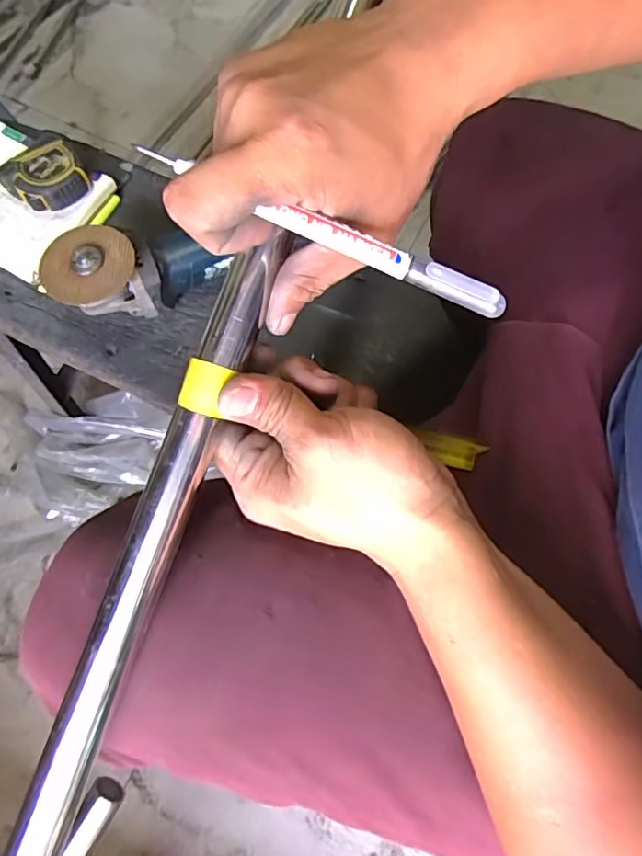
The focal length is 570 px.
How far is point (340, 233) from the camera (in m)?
0.232
